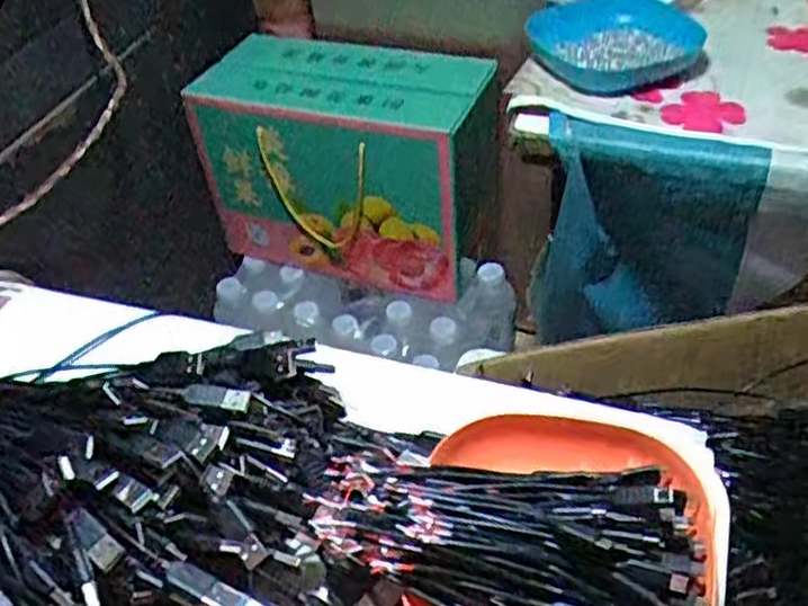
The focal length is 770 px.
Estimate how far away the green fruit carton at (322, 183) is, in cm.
90.9
